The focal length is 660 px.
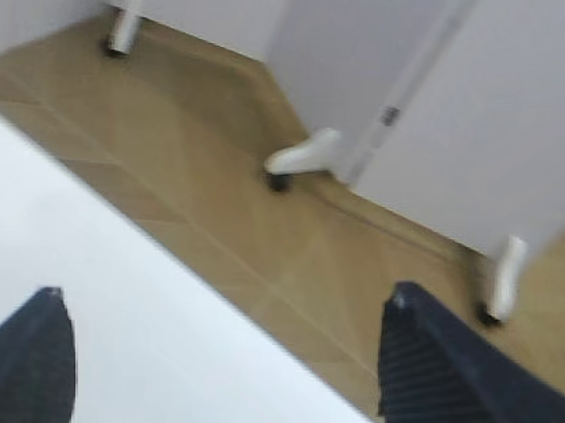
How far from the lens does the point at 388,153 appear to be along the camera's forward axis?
4.455 ft

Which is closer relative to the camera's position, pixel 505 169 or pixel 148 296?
pixel 148 296

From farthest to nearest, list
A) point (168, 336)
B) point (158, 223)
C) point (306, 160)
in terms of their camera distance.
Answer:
point (306, 160) > point (158, 223) > point (168, 336)

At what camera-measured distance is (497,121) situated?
1.255 meters

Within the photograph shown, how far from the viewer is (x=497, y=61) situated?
1.171 m

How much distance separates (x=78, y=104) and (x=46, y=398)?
4.388ft

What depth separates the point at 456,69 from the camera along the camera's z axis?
119.6cm

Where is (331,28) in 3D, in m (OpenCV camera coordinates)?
(0.104, -0.388, 1.388)

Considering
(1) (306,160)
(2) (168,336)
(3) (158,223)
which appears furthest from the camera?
(1) (306,160)

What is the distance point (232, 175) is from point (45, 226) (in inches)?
42.74

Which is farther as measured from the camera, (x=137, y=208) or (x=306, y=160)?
(x=306, y=160)

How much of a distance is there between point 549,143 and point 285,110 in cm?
61.2

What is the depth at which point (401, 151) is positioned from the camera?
1348 millimetres

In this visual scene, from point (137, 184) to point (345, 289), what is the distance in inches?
17.84

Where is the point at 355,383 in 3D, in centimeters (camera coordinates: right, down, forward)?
(12.5, 29.6, 118.2)

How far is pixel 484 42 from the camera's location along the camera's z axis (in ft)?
3.776

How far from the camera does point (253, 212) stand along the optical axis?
4.434 ft

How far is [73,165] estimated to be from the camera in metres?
1.238

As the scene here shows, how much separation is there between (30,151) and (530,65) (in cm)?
101.4

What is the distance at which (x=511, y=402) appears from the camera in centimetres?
8.3

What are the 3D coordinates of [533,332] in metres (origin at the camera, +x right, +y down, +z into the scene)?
(0.523, 0.251, 1.462)

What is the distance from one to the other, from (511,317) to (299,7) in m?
0.814

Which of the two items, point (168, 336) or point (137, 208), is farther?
point (137, 208)
